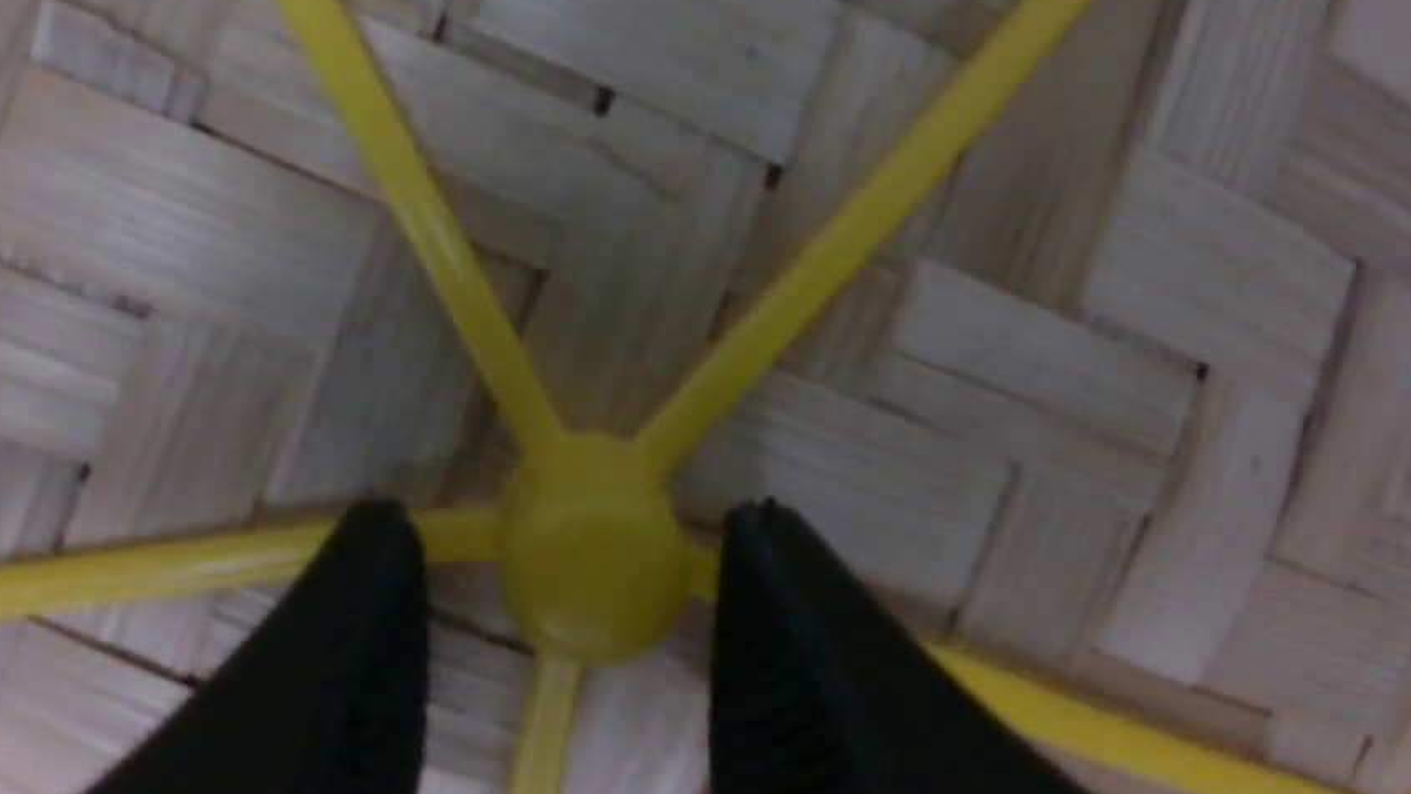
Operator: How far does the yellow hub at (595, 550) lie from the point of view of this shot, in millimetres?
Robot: Roughly 112 millimetres from the viewpoint.
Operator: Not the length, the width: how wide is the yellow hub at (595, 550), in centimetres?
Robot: That'd be about 1.4 centimetres.
